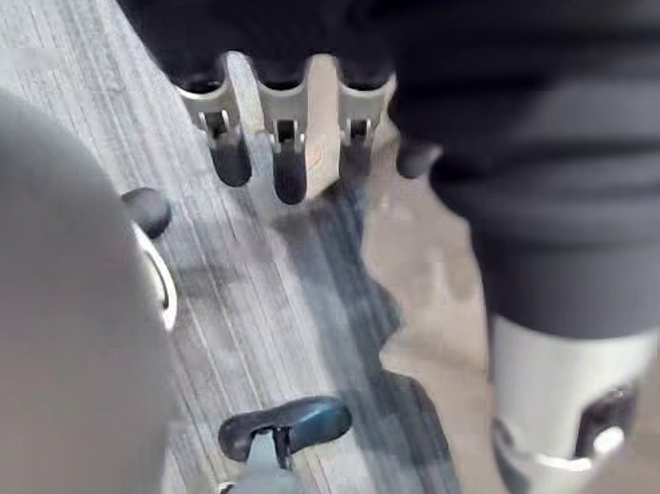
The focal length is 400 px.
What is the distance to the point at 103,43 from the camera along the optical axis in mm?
554

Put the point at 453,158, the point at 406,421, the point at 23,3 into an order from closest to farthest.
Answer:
the point at 453,158, the point at 23,3, the point at 406,421

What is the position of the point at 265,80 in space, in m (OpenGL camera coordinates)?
(-0.018, 0.047, -0.114)

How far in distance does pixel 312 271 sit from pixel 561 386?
1.840 ft

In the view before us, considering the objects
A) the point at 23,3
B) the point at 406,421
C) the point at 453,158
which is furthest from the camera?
the point at 406,421

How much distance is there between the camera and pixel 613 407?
2.94 inches

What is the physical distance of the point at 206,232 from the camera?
1.935ft

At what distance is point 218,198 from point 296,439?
37.2 cm

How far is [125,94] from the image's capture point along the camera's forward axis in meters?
0.559

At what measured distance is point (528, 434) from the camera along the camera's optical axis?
8.3cm

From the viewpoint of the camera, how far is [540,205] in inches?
2.40

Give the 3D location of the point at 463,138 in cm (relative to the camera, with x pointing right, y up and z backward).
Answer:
(2.1, 1.7, -6.2)

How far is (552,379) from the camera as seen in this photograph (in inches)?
2.93

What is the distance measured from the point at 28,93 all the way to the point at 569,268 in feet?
2.186

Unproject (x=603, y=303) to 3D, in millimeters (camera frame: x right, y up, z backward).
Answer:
(44, -9, -65)

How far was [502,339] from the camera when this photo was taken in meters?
0.078

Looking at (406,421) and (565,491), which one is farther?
(406,421)

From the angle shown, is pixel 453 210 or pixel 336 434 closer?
pixel 453 210

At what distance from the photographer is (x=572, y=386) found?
0.074 metres

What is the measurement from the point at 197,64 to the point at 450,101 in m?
0.062

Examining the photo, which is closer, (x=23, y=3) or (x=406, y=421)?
(x=23, y=3)

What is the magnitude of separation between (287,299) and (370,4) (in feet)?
1.896

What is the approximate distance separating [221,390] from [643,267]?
60.8 cm
